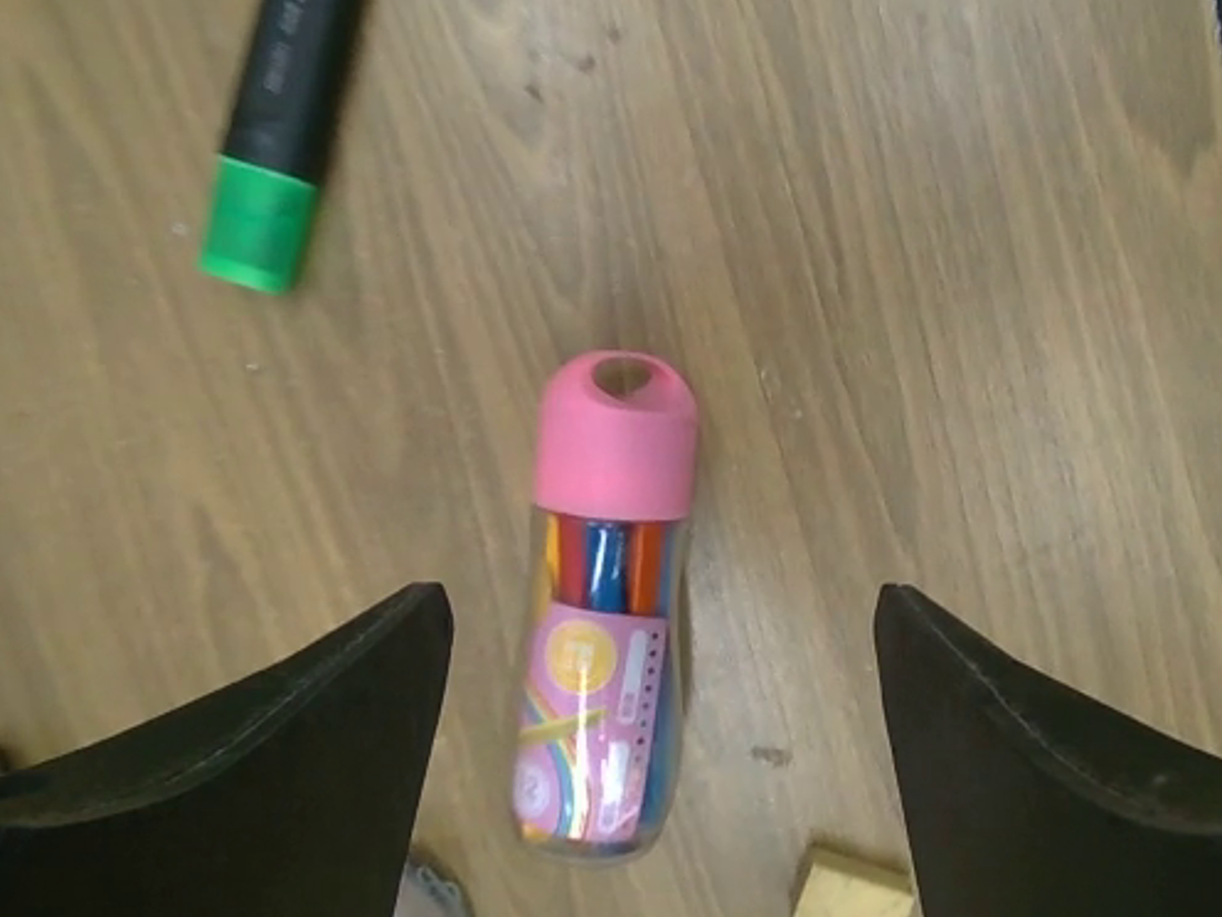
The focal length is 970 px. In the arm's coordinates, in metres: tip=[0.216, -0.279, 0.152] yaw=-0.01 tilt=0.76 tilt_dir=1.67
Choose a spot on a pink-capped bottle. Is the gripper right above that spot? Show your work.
Pink-capped bottle: at (622, 422)
Spot straight below the gripper: (728, 497)
Gap right in the picture ≈ -0.022 m
Gap up in the picture ≈ 0.024 m
Picture right, in the arm's axes = (cos(yaw), sin(yaw)) = (cos(-0.01), sin(-0.01)) = (1.000, -0.010)
Picture up, in the arm's axes = (-sin(yaw), cos(yaw)) = (0.010, 1.000)
Move = gap right × picture right + gap up × picture up = -0.022 × (1.000, -0.010) + 0.024 × (0.010, 1.000) = (-0.022, 0.024) m
Goal = tip + move = (0.216, -0.279) + (-0.022, 0.024) = (0.194, -0.255) m
Length of the move = √((-0.022)² + 0.024²) = 0.033 m
Lined up (within 0.02 m)? 0.033 ≥ 0.02, so no
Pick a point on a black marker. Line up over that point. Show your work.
Black marker: at (309, 18)
Spot straight below the gripper: (728, 497)
Gap right in the picture ≈ -0.108 m
Gap up in the picture ≈ 0.130 m
Picture right, in the arm's axes = (cos(yaw), sin(yaw)) = (cos(-0.01), sin(-0.01)) = (1.000, -0.010)
Picture up, in the arm's axes = (-sin(yaw), cos(yaw)) = (0.010, 1.000)
Move = gap right × picture right + gap up × picture up = -0.108 × (1.000, -0.010) + 0.130 × (0.010, 1.000) = (-0.107, 0.131) m
Goal = tip + move = (0.216, -0.279) + (-0.107, 0.131) = (0.109, -0.148) m
Length of the move = √((-0.107)² + 0.131²) = 0.169 m
Lined up before moving (within 0.02 m)? 0.169 ≥ 0.02, so no
